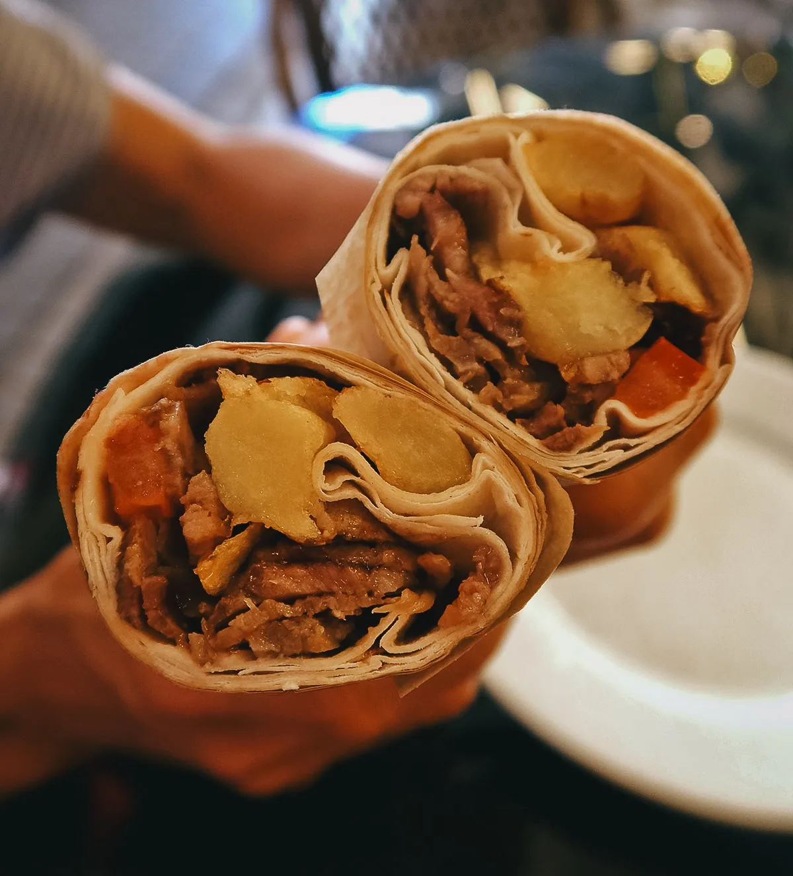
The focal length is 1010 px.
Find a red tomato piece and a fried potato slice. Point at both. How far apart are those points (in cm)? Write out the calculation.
Red tomato piece: pixel (140, 469), depth ~ 14.9 cm
Fried potato slice: pixel (571, 304), depth ~ 15.6 cm
Offset across the image ~ 6.9 cm
Depth offset = 15.6 - 14.9 = 0.7 cm
Total distance = sqrt(offset across the image**2 + depth offset**2) = sqrt(6.9**2 + 0.7**2) = 6.9 cm
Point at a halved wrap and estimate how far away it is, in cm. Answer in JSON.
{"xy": [299, 517], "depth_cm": 15.1}
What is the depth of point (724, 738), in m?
0.22
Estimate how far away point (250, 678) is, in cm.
14.7
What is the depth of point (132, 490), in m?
0.15
